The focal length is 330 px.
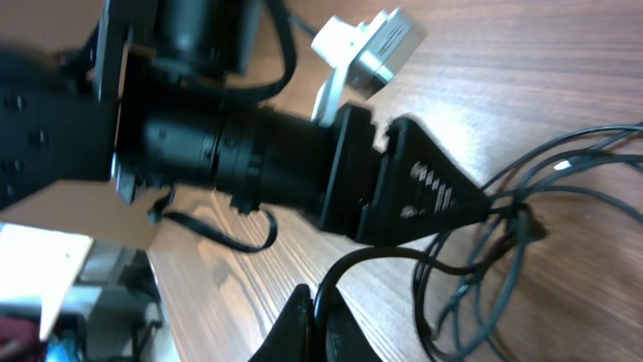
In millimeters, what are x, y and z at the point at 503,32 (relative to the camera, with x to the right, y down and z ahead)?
(173, -137, 301)

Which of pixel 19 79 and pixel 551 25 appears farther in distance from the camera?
pixel 551 25

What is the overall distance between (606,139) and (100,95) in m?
0.304

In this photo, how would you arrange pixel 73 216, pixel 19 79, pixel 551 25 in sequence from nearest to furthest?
pixel 19 79 < pixel 551 25 < pixel 73 216

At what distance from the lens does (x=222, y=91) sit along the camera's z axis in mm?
167

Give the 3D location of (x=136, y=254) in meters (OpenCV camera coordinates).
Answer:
(-1.226, 0.502, 2.179)

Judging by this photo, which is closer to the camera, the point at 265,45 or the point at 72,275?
the point at 265,45

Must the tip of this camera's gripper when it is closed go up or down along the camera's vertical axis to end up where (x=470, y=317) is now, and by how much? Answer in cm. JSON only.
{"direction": "down", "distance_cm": 7.1}

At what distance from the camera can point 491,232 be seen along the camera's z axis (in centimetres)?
25.6

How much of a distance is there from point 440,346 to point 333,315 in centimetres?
23.5

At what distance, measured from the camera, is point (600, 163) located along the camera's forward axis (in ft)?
0.729

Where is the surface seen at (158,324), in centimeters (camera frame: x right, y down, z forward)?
(-113.7, 102.4, 229.8)

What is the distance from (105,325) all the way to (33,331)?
0.396 metres

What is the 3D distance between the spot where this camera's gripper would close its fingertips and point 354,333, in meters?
0.031

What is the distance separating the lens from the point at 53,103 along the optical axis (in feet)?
0.395

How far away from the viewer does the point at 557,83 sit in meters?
0.256

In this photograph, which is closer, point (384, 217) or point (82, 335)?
point (384, 217)

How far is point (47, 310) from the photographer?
1798 mm

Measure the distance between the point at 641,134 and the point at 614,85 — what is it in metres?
0.041

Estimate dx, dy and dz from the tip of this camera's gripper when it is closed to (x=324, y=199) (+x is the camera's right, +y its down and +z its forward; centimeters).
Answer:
(0.3, -2.5, 6.8)

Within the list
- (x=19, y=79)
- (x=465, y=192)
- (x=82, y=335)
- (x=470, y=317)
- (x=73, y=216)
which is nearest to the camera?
(x=19, y=79)

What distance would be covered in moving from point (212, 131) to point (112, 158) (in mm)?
44

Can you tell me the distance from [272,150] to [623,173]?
0.230 m

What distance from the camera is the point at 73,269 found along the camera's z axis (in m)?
1.696

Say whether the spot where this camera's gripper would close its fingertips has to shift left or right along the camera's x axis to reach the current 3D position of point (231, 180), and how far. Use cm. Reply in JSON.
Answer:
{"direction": "left", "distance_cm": 4.4}

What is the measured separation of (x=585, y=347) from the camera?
0.201 m

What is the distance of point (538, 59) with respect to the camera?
0.893 feet
